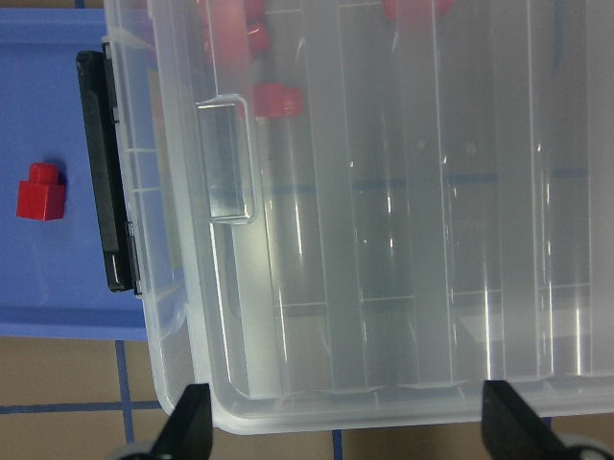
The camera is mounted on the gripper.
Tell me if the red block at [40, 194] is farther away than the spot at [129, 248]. yes
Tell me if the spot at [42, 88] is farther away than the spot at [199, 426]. yes
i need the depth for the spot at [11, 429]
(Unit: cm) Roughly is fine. 52cm
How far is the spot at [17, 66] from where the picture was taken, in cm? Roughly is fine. 46cm
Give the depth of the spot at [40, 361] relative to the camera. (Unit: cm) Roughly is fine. 51cm
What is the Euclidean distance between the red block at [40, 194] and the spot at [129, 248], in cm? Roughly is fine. 20cm
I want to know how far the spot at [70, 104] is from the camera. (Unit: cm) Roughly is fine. 47cm
